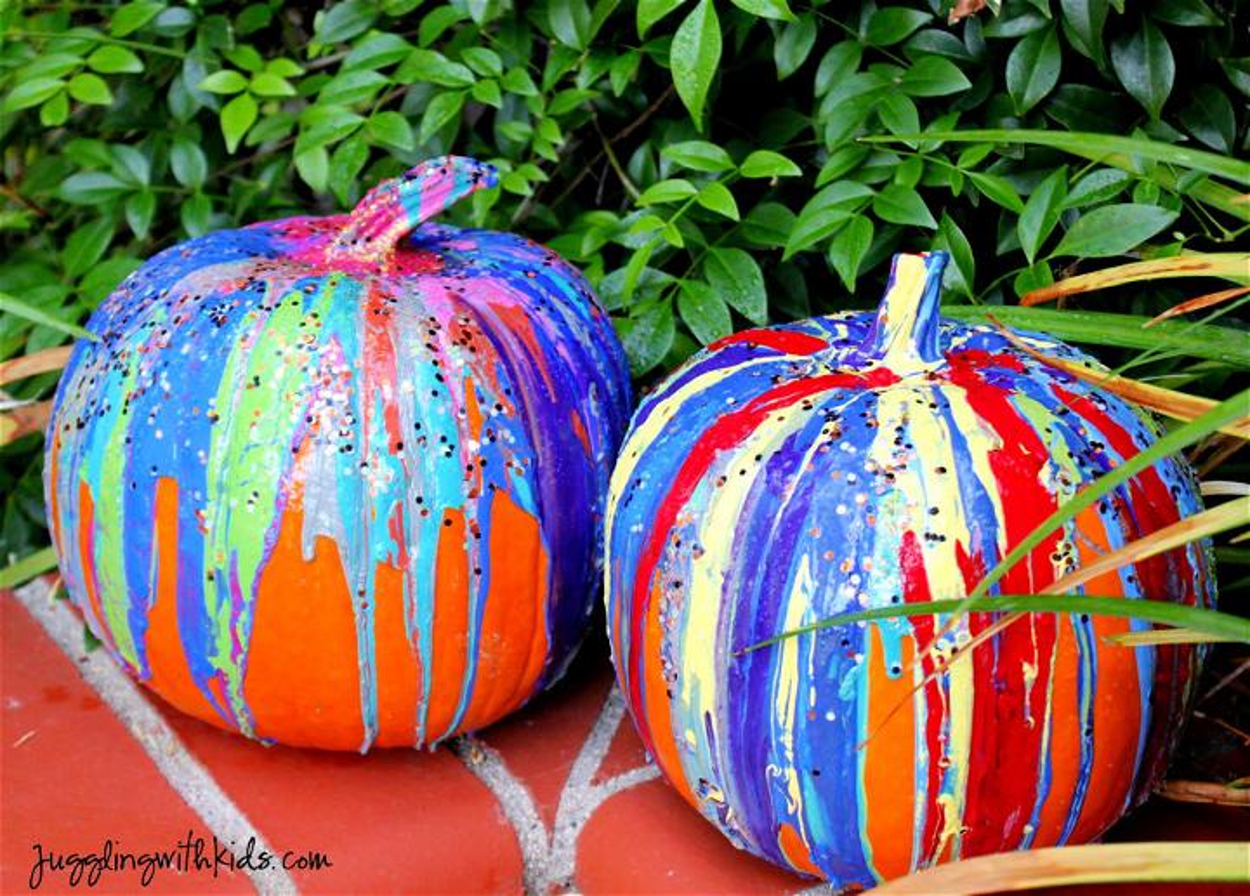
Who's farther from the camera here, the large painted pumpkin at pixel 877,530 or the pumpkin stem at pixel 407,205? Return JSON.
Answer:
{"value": "pumpkin stem"}
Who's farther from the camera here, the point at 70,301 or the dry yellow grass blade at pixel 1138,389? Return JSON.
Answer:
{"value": "point at 70,301"}
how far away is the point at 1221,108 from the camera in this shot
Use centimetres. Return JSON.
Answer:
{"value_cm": 93.0}
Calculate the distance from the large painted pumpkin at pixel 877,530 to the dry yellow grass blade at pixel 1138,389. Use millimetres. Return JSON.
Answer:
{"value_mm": 113}
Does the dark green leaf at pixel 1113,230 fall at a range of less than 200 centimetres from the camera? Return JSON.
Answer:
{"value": true}
